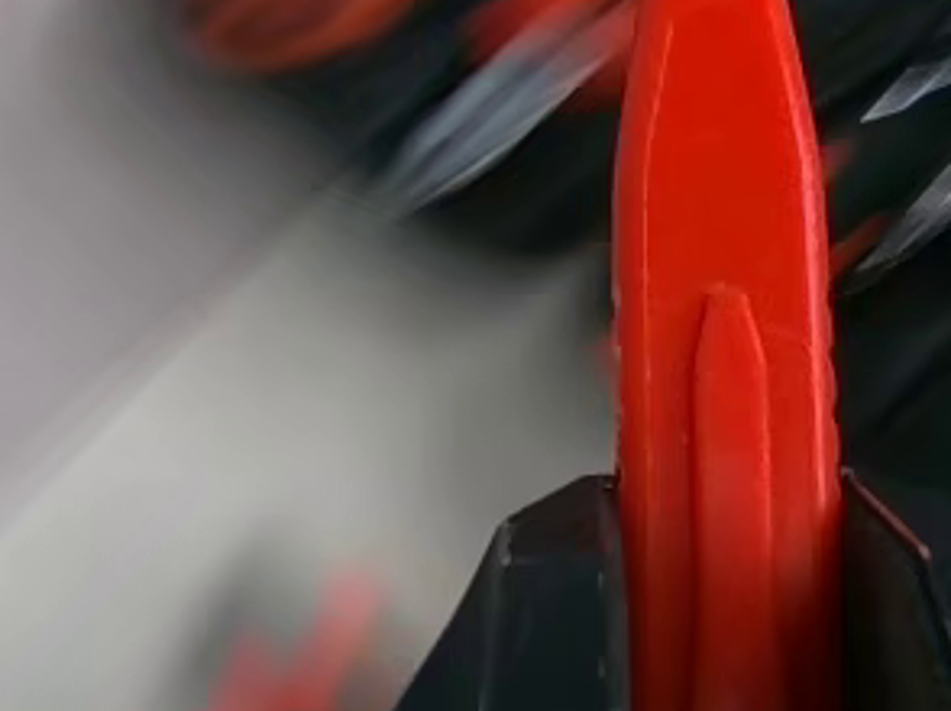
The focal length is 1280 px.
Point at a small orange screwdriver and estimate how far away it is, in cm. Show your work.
Position in the image: (726, 483)
Opposite edges: (614, 334), (834, 322)
Span in pixels = sqrt((834 - 614)**2 + (334 - 322)**2) = 220 px
Actual span ~ 1.7 cm
Distance = focal length * actual span / span in pixels = 1280 * 1.7 / 220 = 9.9 cm
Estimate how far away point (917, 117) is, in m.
0.256
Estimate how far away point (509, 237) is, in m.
0.237
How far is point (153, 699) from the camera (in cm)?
21.2
